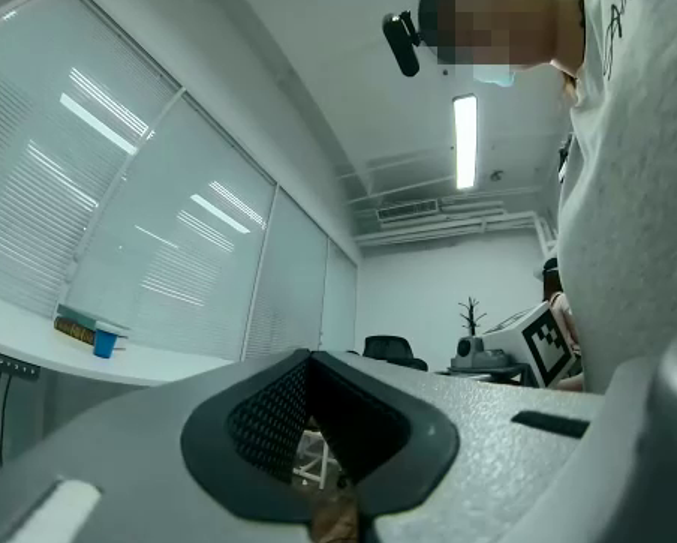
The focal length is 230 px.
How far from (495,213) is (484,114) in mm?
1589

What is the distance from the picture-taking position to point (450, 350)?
3.04m

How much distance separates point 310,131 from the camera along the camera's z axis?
2.56 meters

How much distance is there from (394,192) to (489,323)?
238.1cm

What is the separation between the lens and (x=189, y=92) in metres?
1.01

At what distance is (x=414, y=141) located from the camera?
257.9 centimetres

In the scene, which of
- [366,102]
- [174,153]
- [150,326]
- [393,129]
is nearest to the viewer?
[150,326]

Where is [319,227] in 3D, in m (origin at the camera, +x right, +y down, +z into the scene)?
(-0.222, -0.530, 2.661)

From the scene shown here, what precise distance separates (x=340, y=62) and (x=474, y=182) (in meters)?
2.01

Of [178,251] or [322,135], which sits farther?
[322,135]

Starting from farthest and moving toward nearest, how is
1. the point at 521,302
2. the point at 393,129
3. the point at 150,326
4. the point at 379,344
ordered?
the point at 521,302, the point at 393,129, the point at 379,344, the point at 150,326

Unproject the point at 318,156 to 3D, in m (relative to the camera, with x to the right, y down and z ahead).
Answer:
(-0.250, -1.521, 2.750)

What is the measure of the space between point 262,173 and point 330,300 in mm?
1644

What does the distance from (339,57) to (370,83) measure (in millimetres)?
429

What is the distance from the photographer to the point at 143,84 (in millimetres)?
733

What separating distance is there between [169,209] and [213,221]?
0.30m

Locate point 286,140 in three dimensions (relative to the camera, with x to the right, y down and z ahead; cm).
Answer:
(-52.9, -137.9, 209.0)

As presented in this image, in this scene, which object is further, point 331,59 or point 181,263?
point 331,59

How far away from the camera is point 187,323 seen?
3.523 feet

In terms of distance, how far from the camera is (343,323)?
10.060ft

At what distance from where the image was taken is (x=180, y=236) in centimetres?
105.8

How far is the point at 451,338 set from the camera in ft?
10.11

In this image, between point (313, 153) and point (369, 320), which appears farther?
point (369, 320)
